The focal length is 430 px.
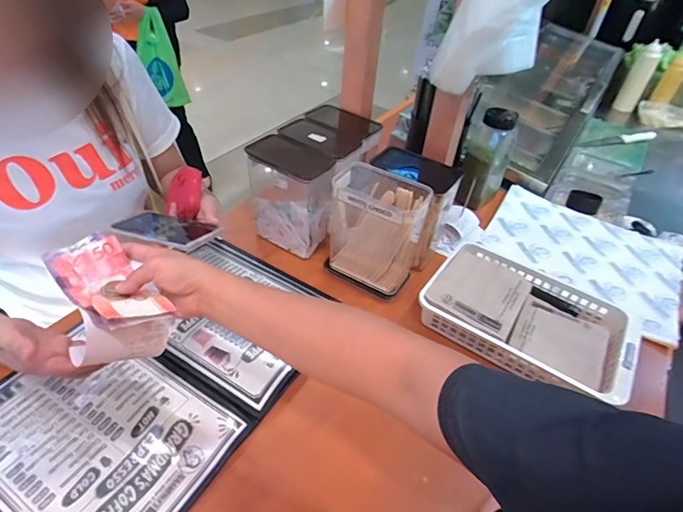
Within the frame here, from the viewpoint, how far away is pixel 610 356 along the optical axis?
0.61 meters

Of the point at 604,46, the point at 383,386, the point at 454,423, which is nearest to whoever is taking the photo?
the point at 454,423

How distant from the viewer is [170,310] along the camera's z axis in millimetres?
418

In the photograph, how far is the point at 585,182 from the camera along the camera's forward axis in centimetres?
112.3

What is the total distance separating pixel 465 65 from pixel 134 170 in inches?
22.23

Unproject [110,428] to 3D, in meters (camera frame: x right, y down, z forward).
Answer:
(-0.281, 0.209, 0.518)

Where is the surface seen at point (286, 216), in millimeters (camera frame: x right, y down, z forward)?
(-96, -69, 741)

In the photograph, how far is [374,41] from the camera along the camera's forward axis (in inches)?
30.74

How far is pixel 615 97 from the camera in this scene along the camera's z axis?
6.088ft

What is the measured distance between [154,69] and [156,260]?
76.33 inches

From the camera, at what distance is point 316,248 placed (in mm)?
797

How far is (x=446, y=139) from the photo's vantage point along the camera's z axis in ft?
2.57

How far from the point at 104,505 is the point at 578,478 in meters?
0.47

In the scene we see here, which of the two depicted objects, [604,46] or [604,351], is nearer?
[604,351]

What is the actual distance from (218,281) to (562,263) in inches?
26.30

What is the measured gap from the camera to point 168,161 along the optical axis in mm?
813

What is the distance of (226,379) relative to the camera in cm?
56.8

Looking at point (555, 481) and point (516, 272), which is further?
point (516, 272)

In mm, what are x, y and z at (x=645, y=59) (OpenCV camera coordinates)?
(1234, -799, 1731)

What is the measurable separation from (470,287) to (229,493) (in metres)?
0.43

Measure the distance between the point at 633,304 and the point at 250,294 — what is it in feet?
2.23

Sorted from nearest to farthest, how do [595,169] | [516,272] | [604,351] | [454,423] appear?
[454,423], [604,351], [516,272], [595,169]

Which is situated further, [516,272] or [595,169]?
[595,169]
